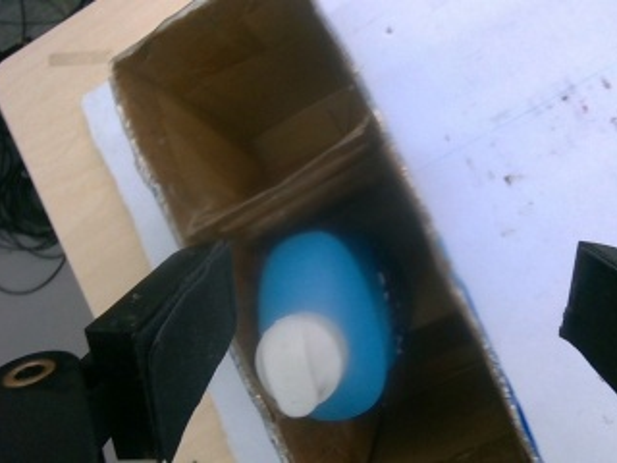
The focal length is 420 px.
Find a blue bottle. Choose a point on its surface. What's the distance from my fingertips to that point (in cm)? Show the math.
Where the fingertips would meet: pixel (397, 255), depth ≈ 11.2 cm
Blue bottle: pixel (324, 319), depth ≈ 15.7 cm
Ahead = object depth − fingertip depth = 15.7 − 11.2 = 4.5 cm
Right of the fingertips ≈ -2.3 cm
Down from the fingertips ≈ 2.7 cm
Distance = √(ahead² + right² + down²) = √(4.5² + (-2.3)² + 2.7²) = 5.7 cm
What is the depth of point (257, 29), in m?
0.224
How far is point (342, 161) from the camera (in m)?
0.196
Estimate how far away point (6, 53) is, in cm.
108.6
